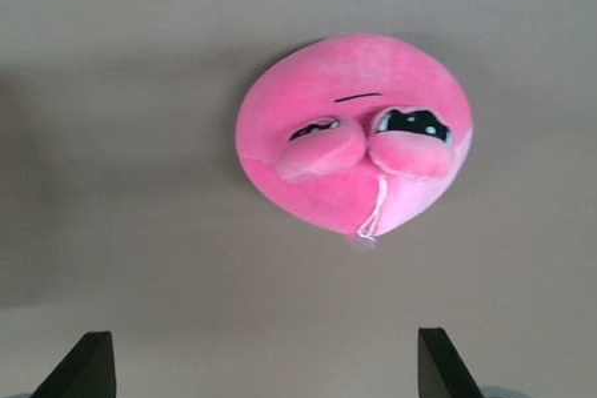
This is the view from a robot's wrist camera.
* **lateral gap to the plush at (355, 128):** right 0.048 metres
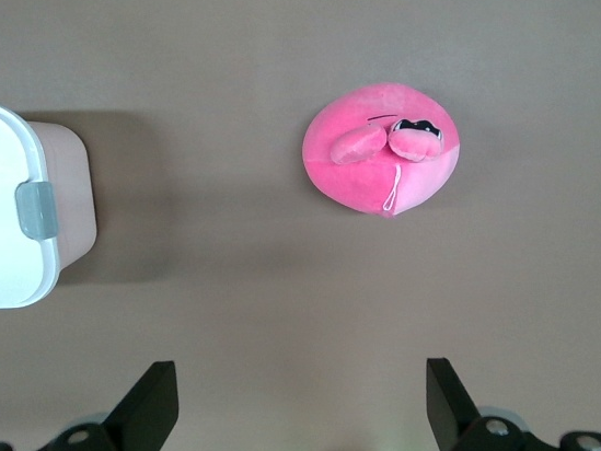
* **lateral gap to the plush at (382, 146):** right 0.068 metres
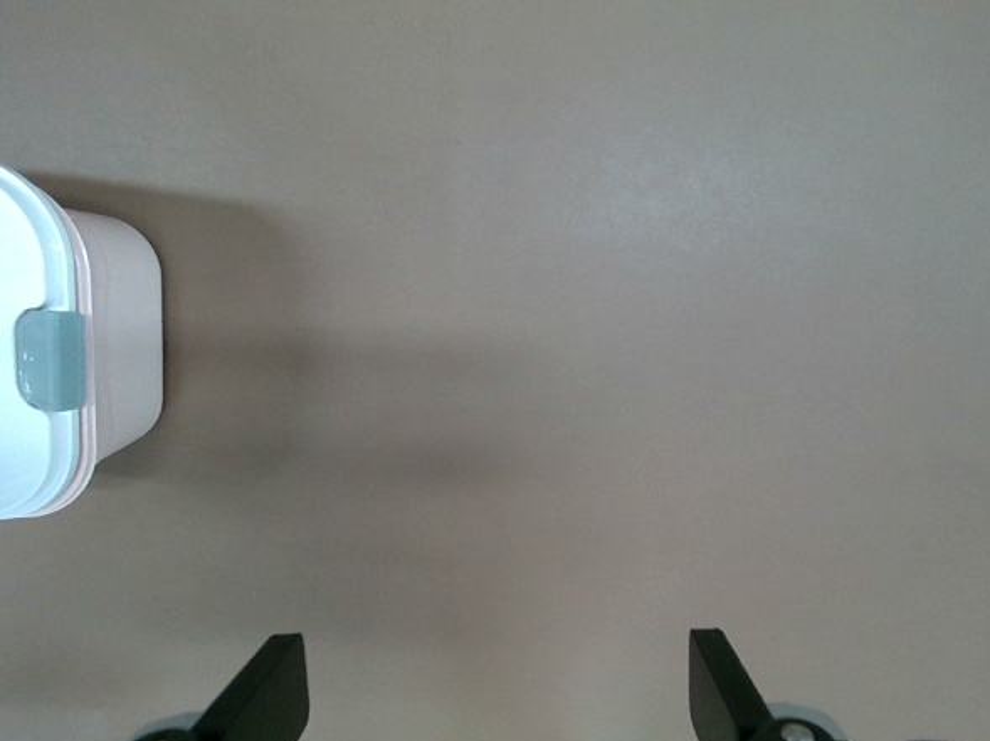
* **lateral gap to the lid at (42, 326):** left 0.307 metres
